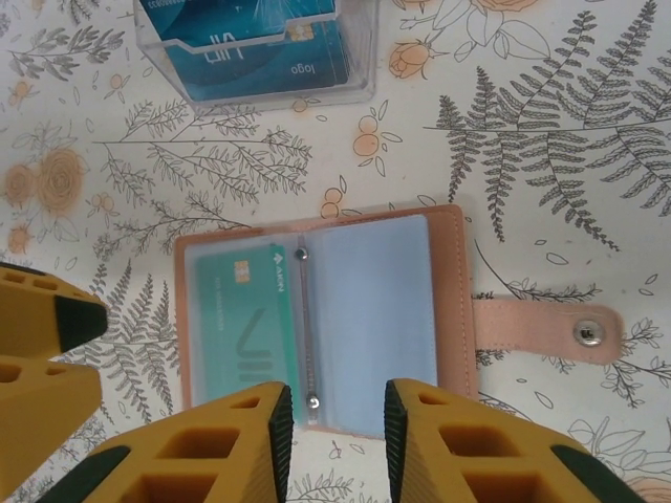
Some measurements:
In this picture, how far from the camera is the teal credit card near column 241, row 325? [cm]
21.3 cm

I want to know how far the spot at pixel column 341, row 266 is from the camera. [cm]
19.8 cm

Find the depth of the spot at pixel column 480, row 361. [cm]
18.1 cm

Can you tell me whether the spot at pixel column 610, row 42 or the spot at pixel column 337, row 458 is closer to the camera?
the spot at pixel column 610, row 42

Along the viewing direction, how far away is the spot at pixel column 399, row 322? [cm]
18.7 cm

In this image, which is closer: the spot at pixel column 477, row 434 or the spot at pixel column 294, row 351?
the spot at pixel column 477, row 434

Taking depth into account, what's the distance between the teal credit card near column 241, row 325 and the spot at pixel column 337, row 458? [cm]
8.2 cm

